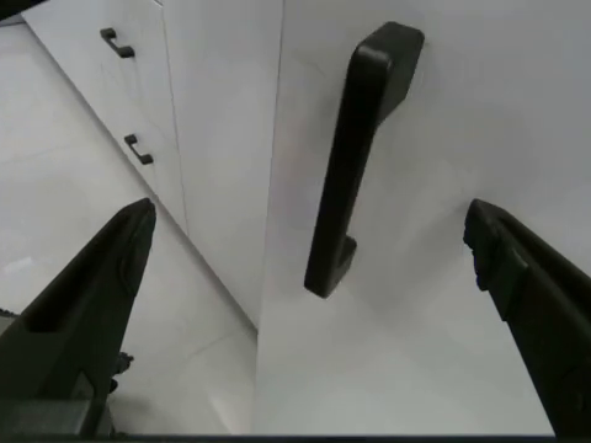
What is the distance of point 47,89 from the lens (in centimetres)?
128.0

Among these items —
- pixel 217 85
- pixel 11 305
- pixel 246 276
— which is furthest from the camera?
pixel 11 305

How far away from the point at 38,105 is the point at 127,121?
1.999 ft

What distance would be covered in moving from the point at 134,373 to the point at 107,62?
0.612 meters

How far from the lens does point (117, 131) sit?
3.115ft

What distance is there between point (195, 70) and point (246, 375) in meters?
0.517

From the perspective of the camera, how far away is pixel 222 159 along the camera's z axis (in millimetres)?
508

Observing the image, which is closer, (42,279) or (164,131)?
(164,131)

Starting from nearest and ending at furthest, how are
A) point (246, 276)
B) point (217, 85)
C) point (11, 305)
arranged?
point (217, 85) → point (246, 276) → point (11, 305)

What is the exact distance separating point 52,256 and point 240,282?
19.86 inches

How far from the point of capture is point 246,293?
639mm

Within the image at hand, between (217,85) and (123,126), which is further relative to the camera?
(123,126)

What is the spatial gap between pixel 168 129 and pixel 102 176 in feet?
1.568

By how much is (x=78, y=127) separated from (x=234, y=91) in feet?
3.110

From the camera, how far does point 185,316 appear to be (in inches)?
30.79

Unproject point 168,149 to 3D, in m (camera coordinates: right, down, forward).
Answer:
(-0.224, -0.125, 0.689)

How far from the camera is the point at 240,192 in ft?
1.638

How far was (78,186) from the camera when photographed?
1000 mm

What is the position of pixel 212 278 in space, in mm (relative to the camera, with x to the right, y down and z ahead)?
(-178, 121, 841)

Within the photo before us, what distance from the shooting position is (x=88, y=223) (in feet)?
3.036

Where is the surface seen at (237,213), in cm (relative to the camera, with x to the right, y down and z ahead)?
(-8.0, -1.0, 53.6)

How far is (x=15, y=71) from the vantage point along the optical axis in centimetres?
134.9
